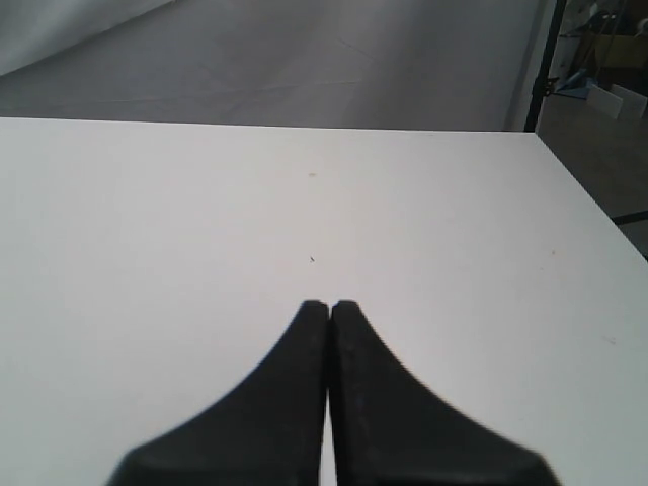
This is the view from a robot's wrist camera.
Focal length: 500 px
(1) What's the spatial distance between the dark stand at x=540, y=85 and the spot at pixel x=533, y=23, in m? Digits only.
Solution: 0.121
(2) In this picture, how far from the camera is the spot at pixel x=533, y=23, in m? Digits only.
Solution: 0.993
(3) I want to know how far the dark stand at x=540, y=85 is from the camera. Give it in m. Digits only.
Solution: 1.029
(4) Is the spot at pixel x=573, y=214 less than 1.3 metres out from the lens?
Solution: yes
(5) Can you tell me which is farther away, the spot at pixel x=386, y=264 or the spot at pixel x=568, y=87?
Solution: spot at pixel x=568, y=87
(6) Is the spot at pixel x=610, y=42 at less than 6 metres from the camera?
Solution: yes
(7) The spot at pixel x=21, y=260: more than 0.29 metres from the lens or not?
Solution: yes
